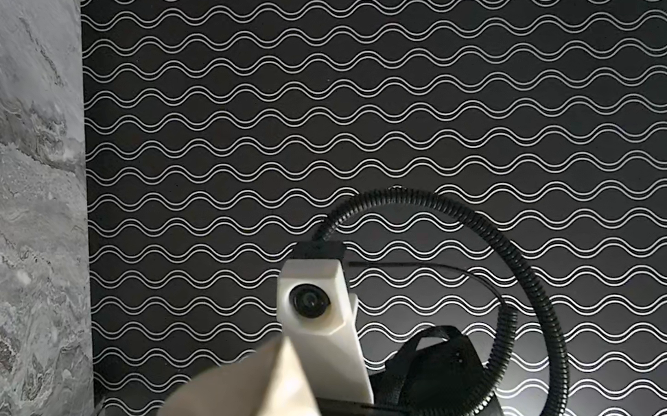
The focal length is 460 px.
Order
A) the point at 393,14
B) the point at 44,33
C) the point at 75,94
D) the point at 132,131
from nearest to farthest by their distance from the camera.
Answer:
the point at 44,33, the point at 75,94, the point at 132,131, the point at 393,14

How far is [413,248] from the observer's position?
783mm

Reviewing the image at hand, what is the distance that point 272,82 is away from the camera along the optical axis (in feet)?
2.480

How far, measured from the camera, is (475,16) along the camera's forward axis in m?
0.805

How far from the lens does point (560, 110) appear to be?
0.818m

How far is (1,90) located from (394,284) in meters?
0.611

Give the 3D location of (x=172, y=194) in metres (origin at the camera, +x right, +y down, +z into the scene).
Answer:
(-0.270, -0.022, 0.732)

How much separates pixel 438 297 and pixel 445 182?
0.172 metres

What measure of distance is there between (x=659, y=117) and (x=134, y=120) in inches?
32.55

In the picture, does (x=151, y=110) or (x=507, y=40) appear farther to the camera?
(x=507, y=40)

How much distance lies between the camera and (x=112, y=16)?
0.715 m

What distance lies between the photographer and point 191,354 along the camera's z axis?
0.739 meters

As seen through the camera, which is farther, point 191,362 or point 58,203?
point 191,362

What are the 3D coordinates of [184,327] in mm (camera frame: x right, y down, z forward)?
(-251, 188, 736)

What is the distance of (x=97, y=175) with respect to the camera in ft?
2.336

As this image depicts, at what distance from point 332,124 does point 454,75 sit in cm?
20.6

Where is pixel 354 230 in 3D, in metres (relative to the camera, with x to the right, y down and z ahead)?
(0.026, 0.033, 0.770)

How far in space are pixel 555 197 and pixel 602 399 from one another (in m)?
0.300

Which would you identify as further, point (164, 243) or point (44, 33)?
point (164, 243)

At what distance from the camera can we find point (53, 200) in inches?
21.65

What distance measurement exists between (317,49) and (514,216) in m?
0.399

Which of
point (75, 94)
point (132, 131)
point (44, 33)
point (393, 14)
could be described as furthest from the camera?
point (393, 14)

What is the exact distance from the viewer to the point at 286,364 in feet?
0.292
